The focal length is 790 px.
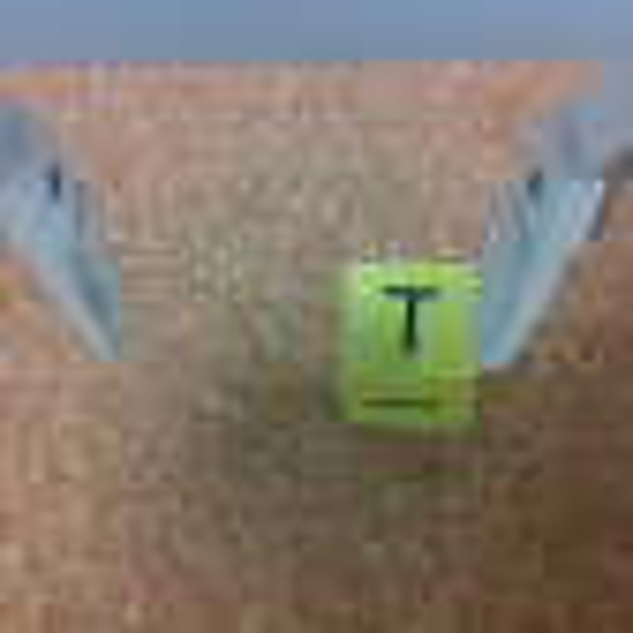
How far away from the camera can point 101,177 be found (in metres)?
0.27

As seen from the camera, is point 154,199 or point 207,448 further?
point 154,199

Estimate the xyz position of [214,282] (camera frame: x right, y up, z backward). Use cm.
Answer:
(-3.5, 1.1, -25.1)

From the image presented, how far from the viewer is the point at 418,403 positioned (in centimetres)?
20.7

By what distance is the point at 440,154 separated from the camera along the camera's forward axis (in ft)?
0.89

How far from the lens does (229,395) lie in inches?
9.09

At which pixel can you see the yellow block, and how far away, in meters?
[410, 342], 0.196 meters

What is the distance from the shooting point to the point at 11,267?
25.6 cm

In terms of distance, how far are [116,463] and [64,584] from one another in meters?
0.03

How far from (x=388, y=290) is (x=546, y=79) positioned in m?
0.13

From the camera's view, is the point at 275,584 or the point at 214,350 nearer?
the point at 275,584

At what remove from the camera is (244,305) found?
246mm

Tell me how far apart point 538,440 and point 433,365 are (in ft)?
0.16

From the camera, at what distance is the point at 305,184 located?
0.882 feet

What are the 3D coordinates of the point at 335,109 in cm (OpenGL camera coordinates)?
(0.4, 7.5, -28.4)

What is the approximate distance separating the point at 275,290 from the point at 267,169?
0.05m

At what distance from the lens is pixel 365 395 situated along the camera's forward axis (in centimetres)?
20.3

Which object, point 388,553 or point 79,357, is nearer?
point 388,553
